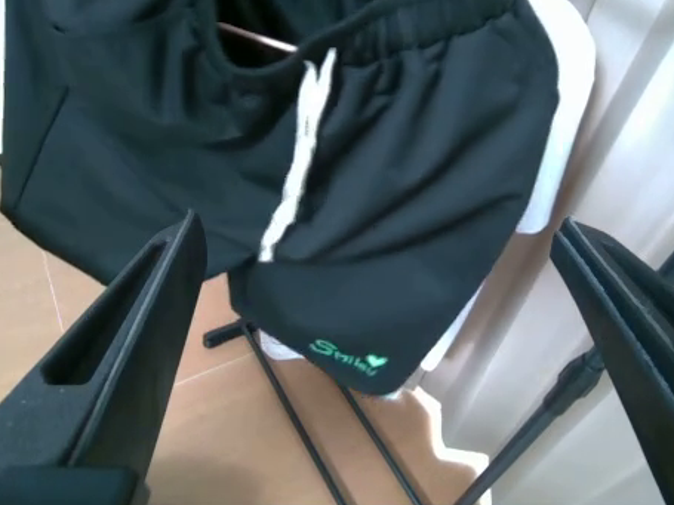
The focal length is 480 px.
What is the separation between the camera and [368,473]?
1200 millimetres

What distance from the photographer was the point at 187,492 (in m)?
1.12

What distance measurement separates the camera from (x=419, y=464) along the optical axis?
1.24 meters

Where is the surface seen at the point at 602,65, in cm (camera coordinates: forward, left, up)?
(61.7, -35.1, 24.7)

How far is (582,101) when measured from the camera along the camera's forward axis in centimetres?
61.2

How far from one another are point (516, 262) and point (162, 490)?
3.092 feet

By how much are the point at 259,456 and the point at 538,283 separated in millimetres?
814

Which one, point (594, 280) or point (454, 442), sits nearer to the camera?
point (594, 280)

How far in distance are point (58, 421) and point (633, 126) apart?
2.244 ft

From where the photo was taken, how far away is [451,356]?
1.15 meters

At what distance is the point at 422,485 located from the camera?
1.20 metres

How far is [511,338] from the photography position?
892mm

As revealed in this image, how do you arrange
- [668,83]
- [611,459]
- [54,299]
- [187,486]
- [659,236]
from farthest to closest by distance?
[54,299] → [187,486] → [611,459] → [659,236] → [668,83]

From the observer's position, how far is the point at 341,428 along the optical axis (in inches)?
49.94

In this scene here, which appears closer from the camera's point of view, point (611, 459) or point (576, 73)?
point (576, 73)

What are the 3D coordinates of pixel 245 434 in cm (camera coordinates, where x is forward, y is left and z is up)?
(123.5, 23.7, -47.1)

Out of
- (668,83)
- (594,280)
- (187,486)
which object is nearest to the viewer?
(594,280)

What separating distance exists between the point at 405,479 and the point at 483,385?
14.37 inches

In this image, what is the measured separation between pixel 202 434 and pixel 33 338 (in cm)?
56.3

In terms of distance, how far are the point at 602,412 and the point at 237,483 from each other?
827 millimetres

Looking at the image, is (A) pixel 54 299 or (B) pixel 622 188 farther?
(A) pixel 54 299

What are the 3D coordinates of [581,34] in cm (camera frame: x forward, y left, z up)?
(55.8, -29.3, 26.1)

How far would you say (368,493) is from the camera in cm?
116.3
